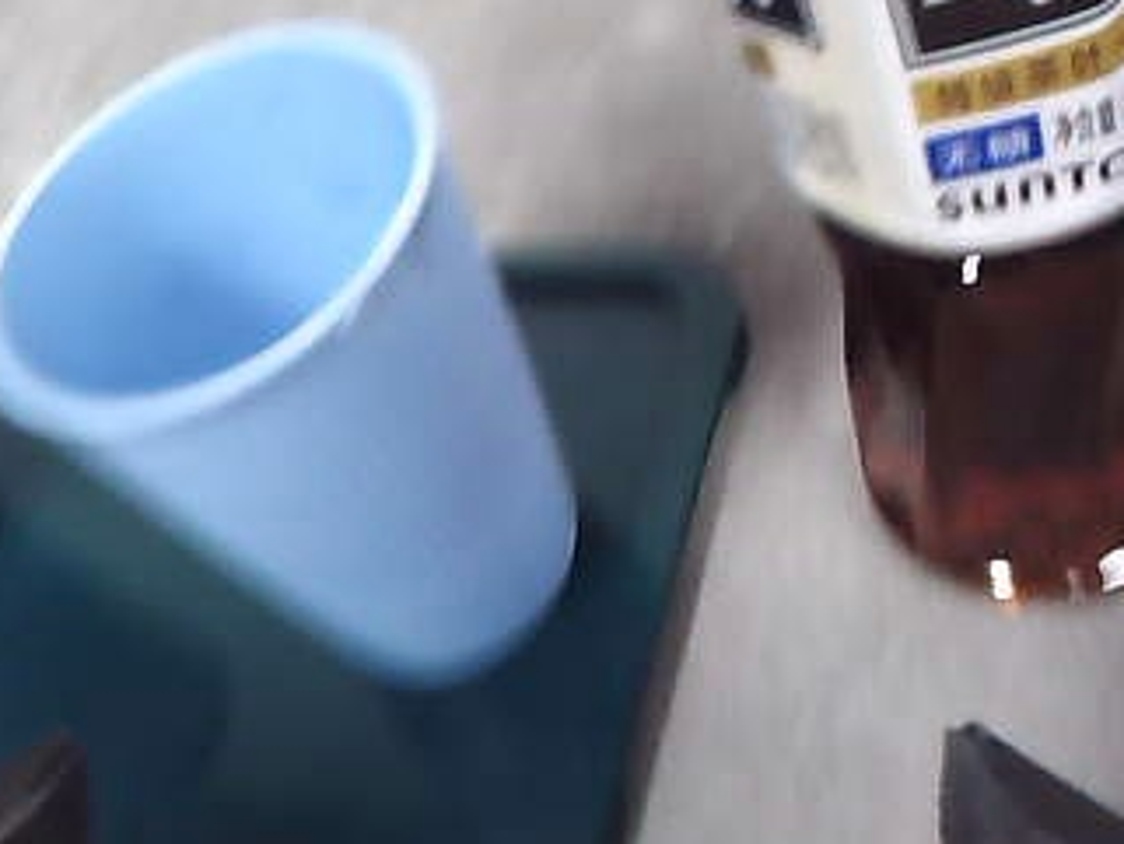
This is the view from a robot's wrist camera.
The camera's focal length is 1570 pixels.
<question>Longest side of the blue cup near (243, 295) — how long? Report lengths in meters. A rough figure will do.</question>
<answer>Approximately 0.11 meters.</answer>
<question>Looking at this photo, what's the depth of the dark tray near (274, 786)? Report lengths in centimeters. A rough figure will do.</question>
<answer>That's 32 centimeters.</answer>
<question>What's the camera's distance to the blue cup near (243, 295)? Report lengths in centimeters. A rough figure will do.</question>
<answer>Looks like 32 centimeters.</answer>
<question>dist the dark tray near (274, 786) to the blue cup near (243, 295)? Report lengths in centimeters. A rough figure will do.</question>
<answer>approx 10 centimeters</answer>
